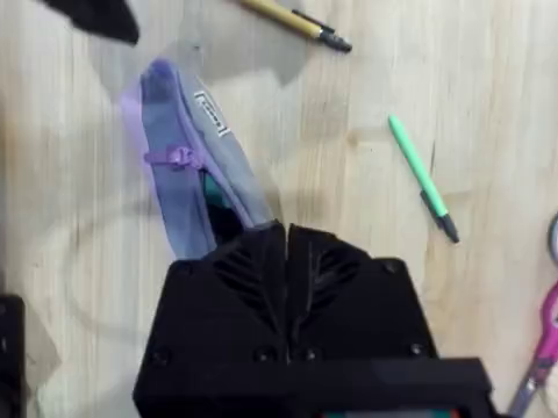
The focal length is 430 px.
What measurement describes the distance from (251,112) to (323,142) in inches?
2.91

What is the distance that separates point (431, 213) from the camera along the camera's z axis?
0.429m

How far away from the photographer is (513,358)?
0.467 meters

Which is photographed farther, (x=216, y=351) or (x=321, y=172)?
(x=321, y=172)

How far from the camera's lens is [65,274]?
386 mm

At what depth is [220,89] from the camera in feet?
1.268

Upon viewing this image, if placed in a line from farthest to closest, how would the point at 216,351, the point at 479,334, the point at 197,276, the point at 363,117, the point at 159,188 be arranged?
the point at 479,334 > the point at 363,117 > the point at 159,188 > the point at 197,276 > the point at 216,351

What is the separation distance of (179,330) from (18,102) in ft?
1.065

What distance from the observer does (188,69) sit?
0.381 metres

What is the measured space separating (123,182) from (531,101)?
0.412m

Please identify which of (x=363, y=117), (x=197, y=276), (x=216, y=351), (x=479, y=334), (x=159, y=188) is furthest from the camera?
(x=479, y=334)

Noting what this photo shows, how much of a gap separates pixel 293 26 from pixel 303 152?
0.378 feet

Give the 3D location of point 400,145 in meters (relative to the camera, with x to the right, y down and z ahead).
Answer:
(0.119, -0.062, 0.415)

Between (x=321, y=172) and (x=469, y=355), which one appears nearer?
(x=321, y=172)

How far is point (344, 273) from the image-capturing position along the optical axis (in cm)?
16.1

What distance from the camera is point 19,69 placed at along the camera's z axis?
0.360 meters

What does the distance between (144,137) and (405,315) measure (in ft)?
1.007

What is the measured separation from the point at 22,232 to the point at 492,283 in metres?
0.462

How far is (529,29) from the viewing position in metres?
0.424

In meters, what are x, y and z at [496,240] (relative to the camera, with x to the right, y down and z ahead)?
(0.229, 0.034, 0.445)

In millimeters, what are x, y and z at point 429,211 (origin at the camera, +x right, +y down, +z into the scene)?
(153, 3, 430)

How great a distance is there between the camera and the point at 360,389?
3.99 inches

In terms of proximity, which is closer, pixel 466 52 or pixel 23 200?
pixel 23 200
